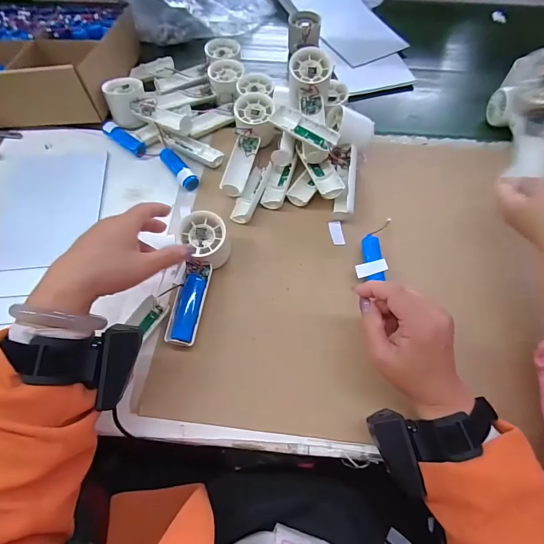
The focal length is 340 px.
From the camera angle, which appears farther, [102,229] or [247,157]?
[247,157]

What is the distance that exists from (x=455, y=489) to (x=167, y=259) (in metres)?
0.320

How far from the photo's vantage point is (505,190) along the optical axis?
0.395 m

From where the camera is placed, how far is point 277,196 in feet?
1.548

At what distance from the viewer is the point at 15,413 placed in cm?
24.5

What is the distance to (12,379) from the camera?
0.247 metres

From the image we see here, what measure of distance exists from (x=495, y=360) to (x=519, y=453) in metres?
0.164

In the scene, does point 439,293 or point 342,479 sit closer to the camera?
point 342,479

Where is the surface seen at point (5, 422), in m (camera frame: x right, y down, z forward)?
(-0.189, 0.107, 0.242)

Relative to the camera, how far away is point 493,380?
1.371ft

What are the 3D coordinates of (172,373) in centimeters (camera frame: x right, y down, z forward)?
(-10.8, 11.1, 37.1)

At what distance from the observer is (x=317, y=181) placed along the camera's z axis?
44.3 centimetres

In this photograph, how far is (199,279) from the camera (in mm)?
387

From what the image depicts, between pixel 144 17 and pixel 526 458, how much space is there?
86.5cm

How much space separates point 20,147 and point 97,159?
131 millimetres

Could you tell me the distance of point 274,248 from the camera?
1.441 ft

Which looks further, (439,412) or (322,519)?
(322,519)

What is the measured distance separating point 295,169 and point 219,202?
0.117 m

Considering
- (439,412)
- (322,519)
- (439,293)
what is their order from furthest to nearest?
(439,293) → (322,519) → (439,412)

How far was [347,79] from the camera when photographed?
1.953 ft

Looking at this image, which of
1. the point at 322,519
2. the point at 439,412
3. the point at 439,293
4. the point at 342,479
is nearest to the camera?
the point at 439,412

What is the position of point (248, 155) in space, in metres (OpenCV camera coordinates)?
(-0.034, -0.165, 0.484)

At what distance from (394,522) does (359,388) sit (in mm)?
202
